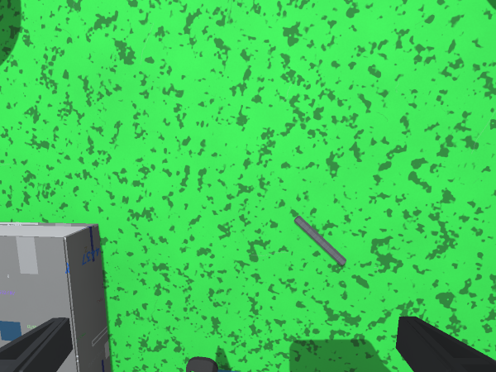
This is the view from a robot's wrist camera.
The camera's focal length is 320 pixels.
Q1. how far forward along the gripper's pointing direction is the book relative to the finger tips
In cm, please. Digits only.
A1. 10.1

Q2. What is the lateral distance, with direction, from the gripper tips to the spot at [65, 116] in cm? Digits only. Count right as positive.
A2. -10.6

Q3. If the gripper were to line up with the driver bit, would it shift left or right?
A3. right

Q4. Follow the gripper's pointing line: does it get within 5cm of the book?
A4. no

